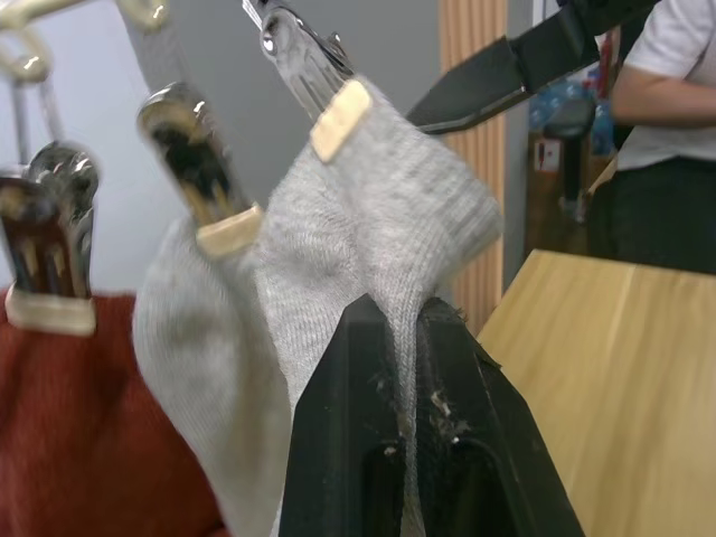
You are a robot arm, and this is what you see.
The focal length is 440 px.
1. How far away does the small metal clip at x=319, y=85 sit from the point where this was shot? Answer in centimeters.
around 12.0 cm
2. How far does the light grey knit sock at x=391, y=241 lie from the point of view of this shot? Answer in centimeters.
around 8.5 cm
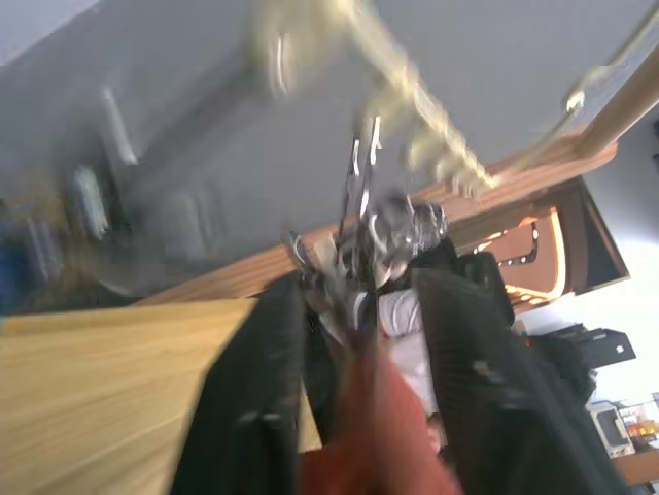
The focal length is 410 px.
3. How far away does point x=471, y=320 sit from the point where this was shot? Answer in centimeters.
around 7.8 cm
4. How far does point x=253, y=270 lie from the point of view of this shot? Answer in centimeters.
around 51.8 cm
